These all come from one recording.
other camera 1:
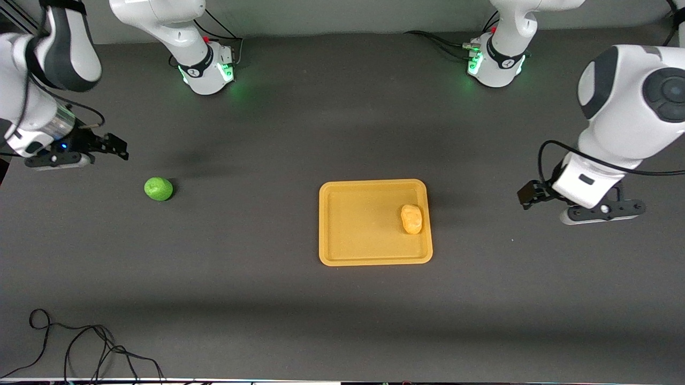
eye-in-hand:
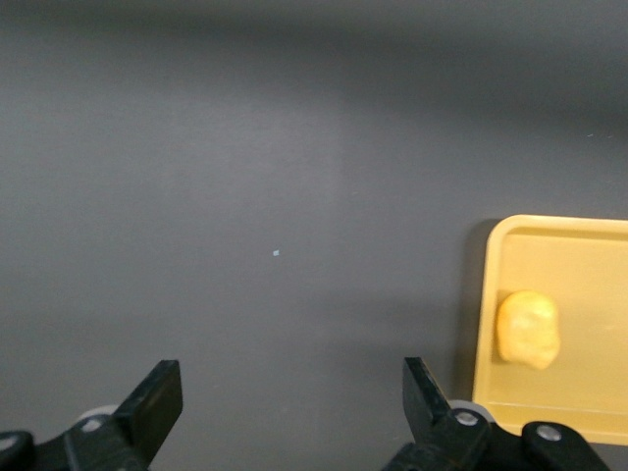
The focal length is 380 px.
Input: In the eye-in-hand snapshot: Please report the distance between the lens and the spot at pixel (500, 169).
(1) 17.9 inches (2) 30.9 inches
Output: 1
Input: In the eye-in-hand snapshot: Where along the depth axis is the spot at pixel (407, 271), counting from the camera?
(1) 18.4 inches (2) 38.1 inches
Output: 1
